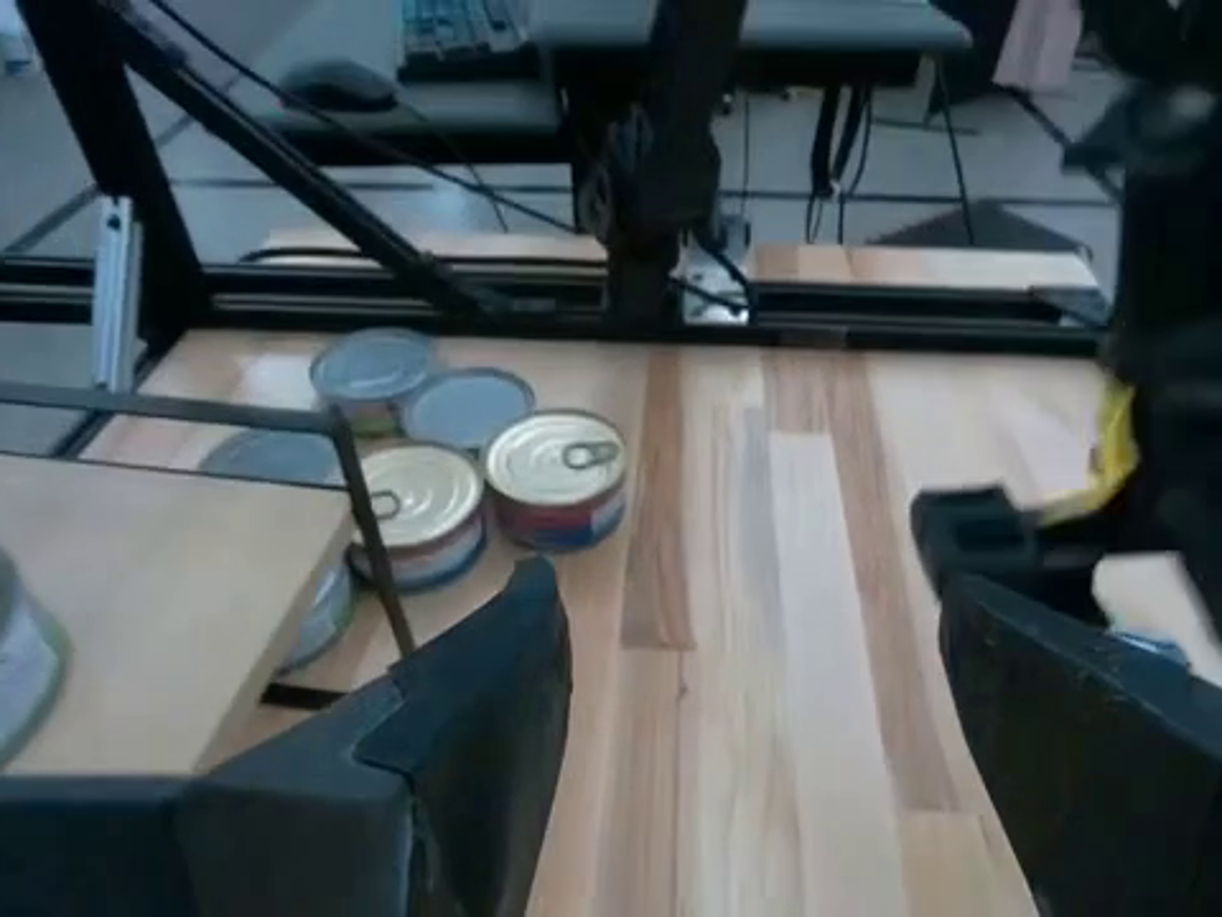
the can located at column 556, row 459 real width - 7.7 cm
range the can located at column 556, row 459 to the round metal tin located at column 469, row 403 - 9.0 cm
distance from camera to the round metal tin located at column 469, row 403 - 53.4 cm
